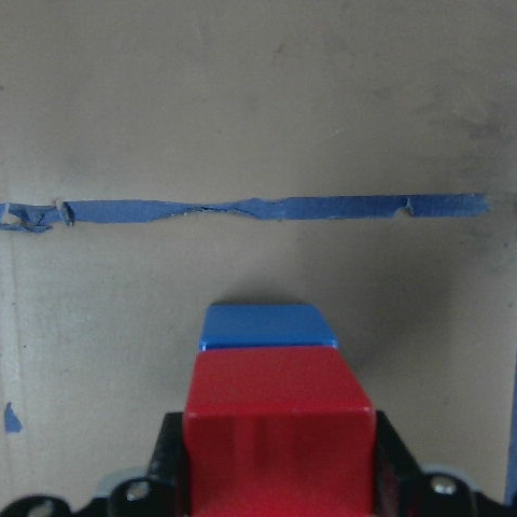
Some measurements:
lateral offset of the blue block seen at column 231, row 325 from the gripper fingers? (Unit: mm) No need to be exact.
14 millimetres left.

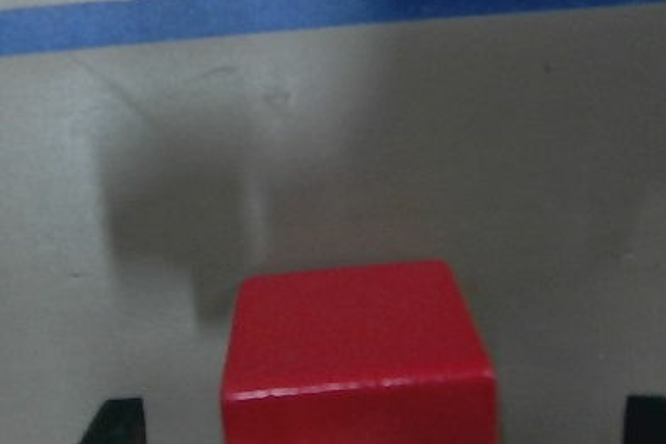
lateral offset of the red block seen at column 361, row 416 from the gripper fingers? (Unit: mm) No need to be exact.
7 millimetres left.

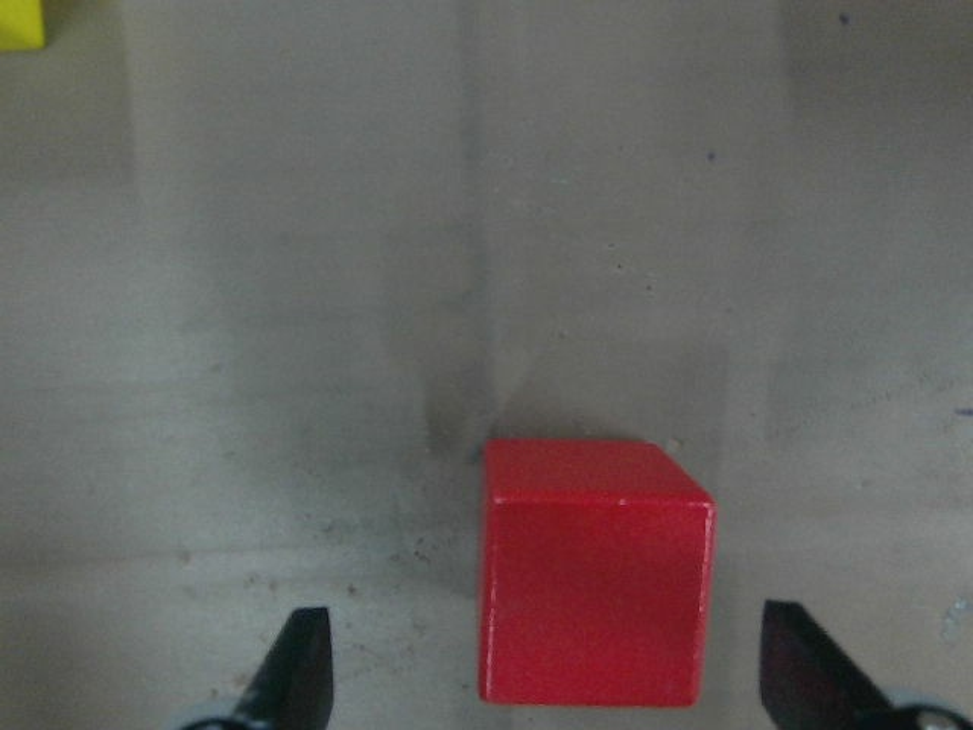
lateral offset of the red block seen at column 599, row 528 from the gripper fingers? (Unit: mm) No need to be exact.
11 millimetres right.

